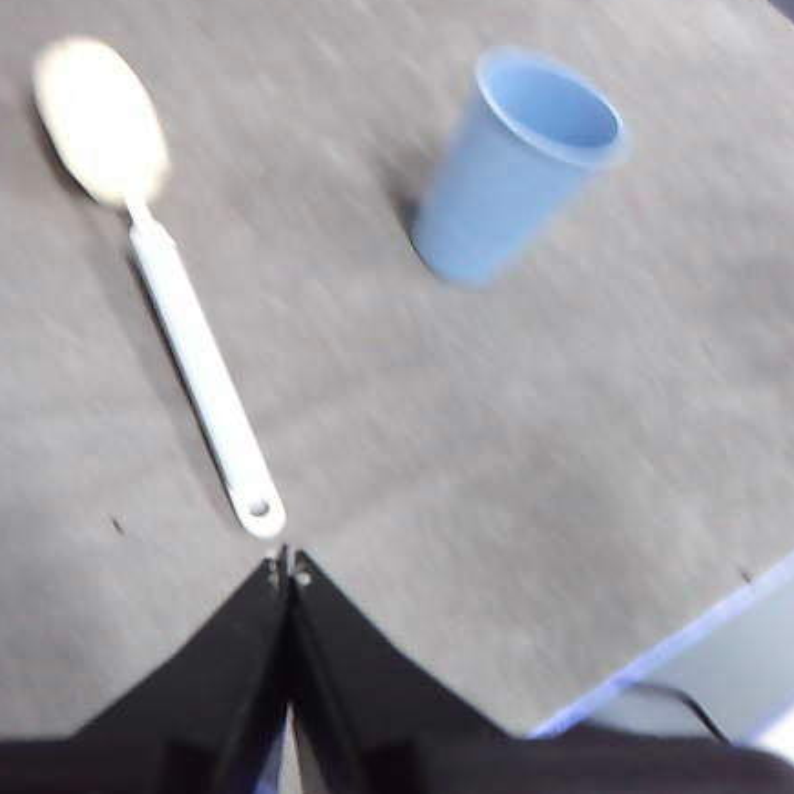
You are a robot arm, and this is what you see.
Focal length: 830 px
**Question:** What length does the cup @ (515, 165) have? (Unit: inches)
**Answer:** 5.3 inches, roughly.

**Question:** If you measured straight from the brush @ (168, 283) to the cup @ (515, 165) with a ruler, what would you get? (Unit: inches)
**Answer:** approx 7.5 inches

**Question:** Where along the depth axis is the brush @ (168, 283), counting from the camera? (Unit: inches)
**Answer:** Approximately 15.4 inches.

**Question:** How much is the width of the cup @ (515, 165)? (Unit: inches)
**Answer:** Somewhere near 2.9 inches.

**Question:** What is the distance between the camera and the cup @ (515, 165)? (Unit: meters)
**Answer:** It's roughly 0.432 meters from the lens.

